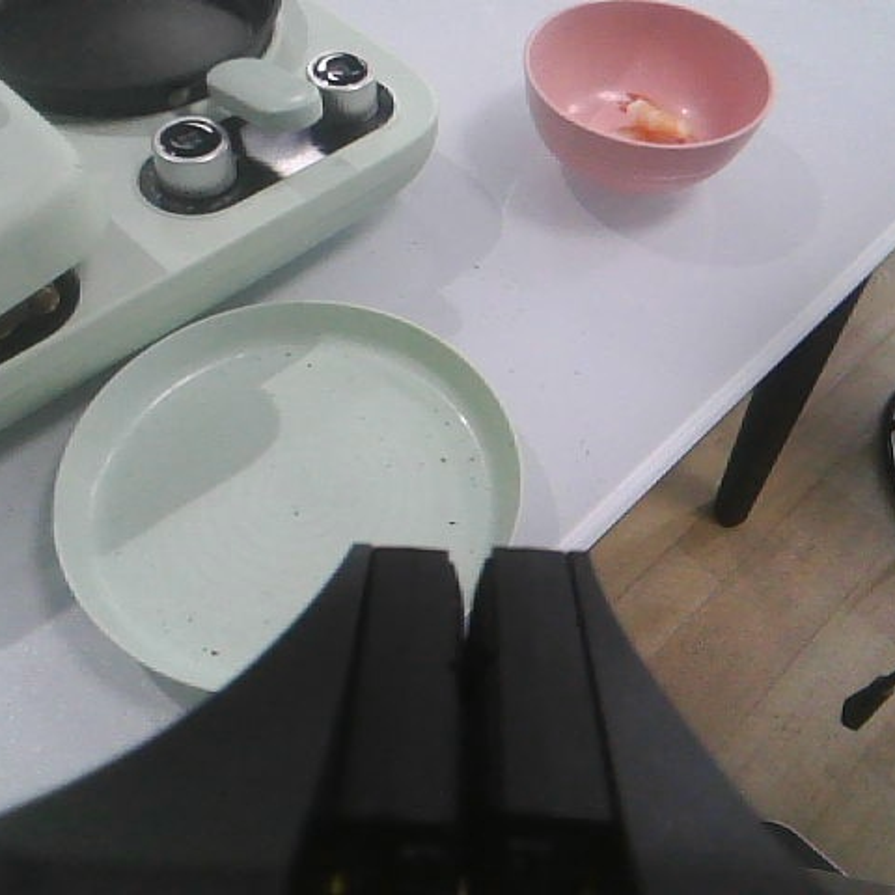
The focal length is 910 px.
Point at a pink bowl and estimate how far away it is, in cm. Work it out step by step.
Pixel: (601, 55)
Edge pixels: (528, 96), (771, 96)
Size in the image = 771 - 528 = 243 px
True size ≈ 13.3 cm
Depth = focal length × true size / size in the image = 910 × 13.3 / 243 = 49.8 cm
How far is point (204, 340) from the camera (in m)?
0.412
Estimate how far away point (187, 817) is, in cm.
6.5
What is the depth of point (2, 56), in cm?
45.7
